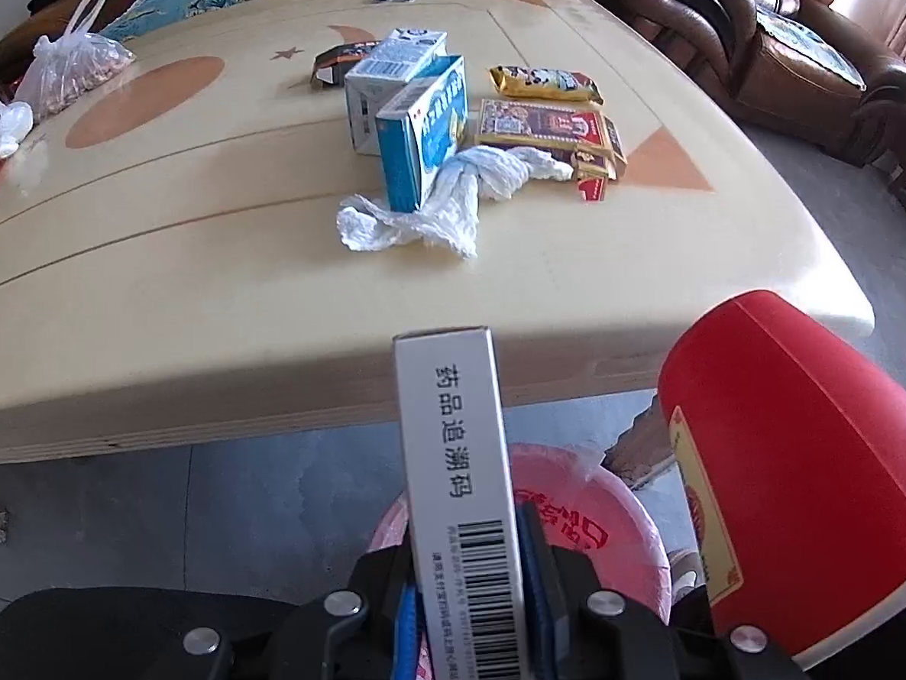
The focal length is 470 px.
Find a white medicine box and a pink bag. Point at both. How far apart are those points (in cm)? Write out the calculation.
White medicine box: at (461, 513), depth ≈ 8.6 cm
Pink bag: at (591, 522), depth ≈ 45.1 cm
Offset across the image ≈ 15.3 cm
Depth offset = 45.1 - 8.6 = 36.5 cm
Total distance = √(offset across the image² + depth offset²) = √(15.3² + 36.5²) = 39.6 cm
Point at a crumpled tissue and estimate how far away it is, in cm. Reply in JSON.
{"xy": [444, 201], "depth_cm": 24.0}
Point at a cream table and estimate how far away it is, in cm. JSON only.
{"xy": [169, 277], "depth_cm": 22.4}
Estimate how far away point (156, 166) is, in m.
0.274
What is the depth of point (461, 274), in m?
0.236
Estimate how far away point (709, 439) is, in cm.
9.8
